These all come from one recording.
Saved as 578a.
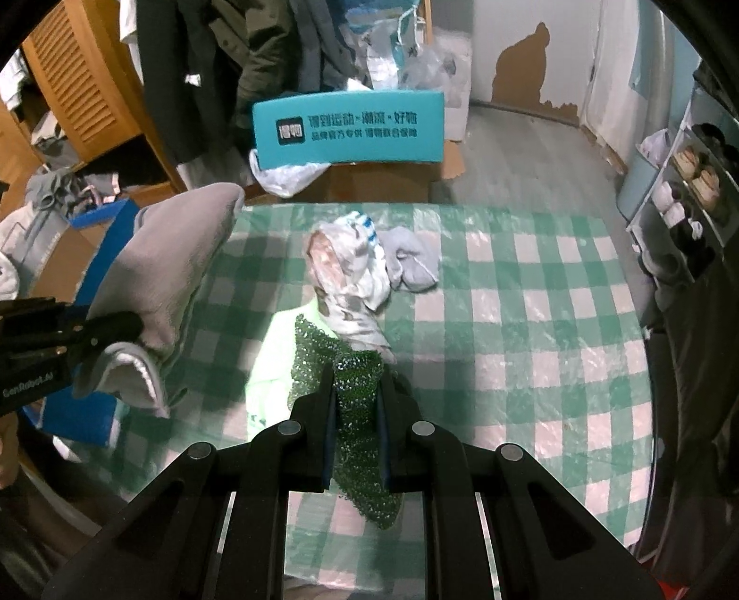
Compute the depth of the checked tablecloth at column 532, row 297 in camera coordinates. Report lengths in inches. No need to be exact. 11 inches
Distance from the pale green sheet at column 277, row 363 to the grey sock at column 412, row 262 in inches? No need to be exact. 6 inches
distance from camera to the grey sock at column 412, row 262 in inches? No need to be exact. 11 inches
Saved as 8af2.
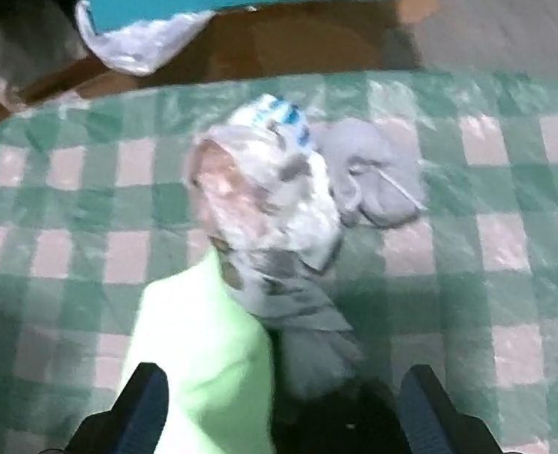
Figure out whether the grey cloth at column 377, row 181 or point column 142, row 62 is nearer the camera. the grey cloth at column 377, row 181
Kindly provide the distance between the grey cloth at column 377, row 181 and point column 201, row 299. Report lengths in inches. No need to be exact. 5 inches
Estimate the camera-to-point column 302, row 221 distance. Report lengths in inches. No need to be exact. 8 inches
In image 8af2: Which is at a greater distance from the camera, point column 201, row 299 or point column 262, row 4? point column 262, row 4
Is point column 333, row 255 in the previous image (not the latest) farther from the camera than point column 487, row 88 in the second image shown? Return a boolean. false
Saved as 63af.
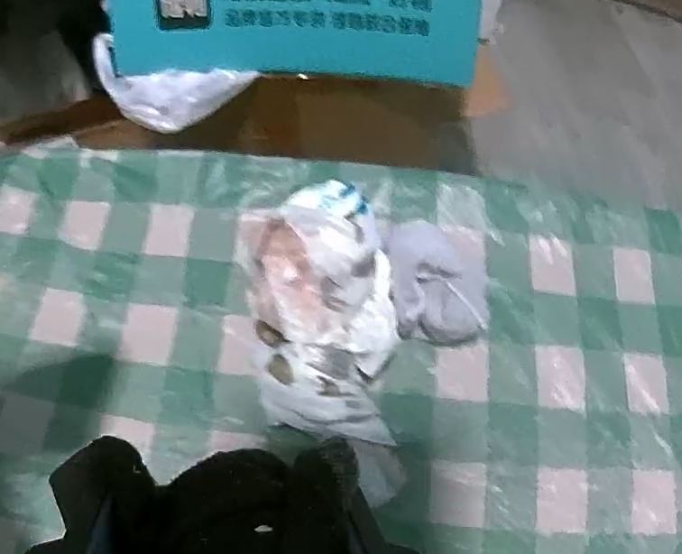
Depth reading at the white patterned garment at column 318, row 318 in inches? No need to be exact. 10 inches
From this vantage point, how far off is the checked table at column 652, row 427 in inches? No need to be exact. 11 inches
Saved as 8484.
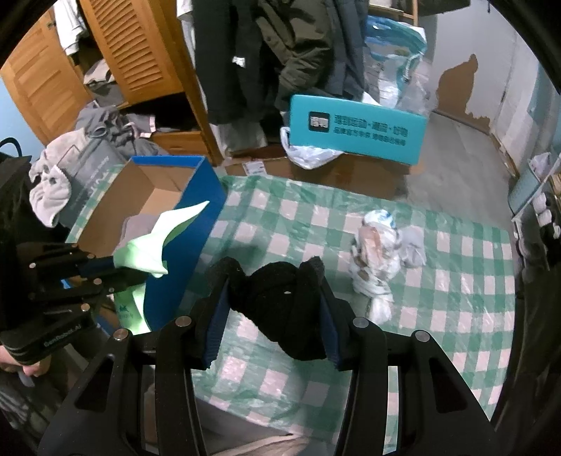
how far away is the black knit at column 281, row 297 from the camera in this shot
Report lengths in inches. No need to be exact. 4 inches
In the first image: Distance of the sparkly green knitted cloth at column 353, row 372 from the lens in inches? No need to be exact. 4 inches
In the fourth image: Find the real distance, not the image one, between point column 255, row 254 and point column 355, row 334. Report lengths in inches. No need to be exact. 11 inches
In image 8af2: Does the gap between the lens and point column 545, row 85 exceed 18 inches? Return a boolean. false
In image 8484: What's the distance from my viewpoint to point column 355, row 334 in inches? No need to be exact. 3 inches
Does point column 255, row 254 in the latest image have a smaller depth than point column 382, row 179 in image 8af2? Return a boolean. false
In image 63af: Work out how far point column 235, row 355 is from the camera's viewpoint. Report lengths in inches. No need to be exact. 12 inches
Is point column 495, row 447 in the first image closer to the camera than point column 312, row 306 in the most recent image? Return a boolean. false
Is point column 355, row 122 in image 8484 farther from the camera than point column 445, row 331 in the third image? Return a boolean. true
